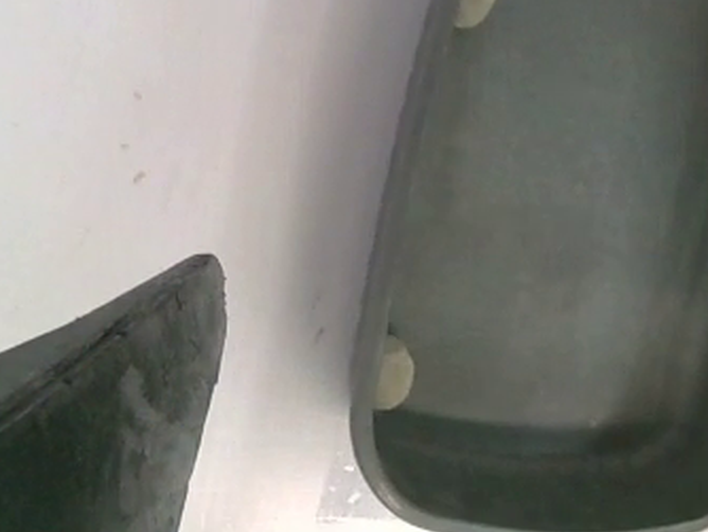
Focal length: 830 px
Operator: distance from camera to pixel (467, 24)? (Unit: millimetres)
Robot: 409
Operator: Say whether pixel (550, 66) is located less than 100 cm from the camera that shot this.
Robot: Yes
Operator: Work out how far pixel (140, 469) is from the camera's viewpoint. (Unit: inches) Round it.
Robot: 5
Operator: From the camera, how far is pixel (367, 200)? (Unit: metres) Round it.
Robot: 0.42
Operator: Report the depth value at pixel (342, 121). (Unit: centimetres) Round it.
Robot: 41
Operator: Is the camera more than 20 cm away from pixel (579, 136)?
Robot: Yes
